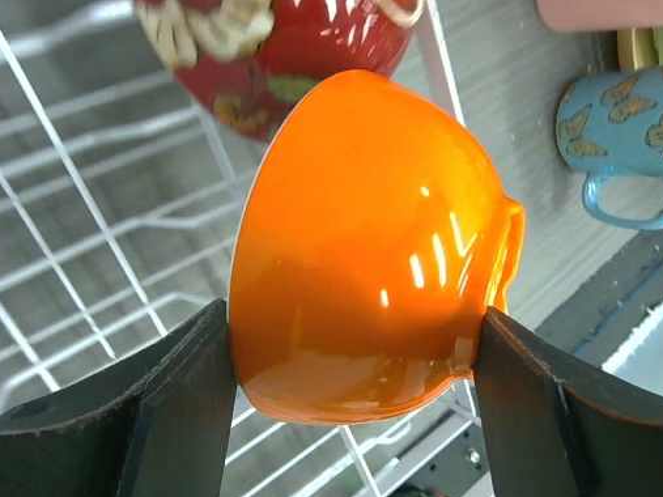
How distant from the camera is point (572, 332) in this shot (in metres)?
0.488

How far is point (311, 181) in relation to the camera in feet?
0.412

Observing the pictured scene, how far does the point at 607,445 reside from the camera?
0.210 ft

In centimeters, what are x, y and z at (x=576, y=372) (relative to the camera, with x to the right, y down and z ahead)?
(4.5, 2.3, 9.0)

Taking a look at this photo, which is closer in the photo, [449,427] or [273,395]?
[273,395]

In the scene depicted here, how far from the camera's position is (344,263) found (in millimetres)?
122

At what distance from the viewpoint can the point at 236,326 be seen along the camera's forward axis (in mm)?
128

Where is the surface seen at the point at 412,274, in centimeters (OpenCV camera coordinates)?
(2.0, 0.6, 12.4)

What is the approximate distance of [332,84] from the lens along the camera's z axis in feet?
0.456

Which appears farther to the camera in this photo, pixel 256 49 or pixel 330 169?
pixel 256 49

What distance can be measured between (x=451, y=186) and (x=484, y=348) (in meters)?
0.042

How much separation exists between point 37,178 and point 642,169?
399mm

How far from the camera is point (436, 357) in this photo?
0.131m

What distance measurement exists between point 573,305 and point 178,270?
0.377 m

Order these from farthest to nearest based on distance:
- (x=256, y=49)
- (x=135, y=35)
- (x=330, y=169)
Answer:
(x=135, y=35) → (x=256, y=49) → (x=330, y=169)

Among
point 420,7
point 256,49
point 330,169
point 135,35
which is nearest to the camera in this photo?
point 330,169

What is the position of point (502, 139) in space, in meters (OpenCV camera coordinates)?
(0.135, -0.086, 0.397)

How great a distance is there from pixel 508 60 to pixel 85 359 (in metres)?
0.349

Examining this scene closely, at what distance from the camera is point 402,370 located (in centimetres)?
12.9

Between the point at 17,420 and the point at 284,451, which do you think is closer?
the point at 17,420

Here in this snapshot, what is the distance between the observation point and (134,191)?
268 mm

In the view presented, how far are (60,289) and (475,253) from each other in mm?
213

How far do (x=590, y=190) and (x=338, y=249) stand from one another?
1.246 ft
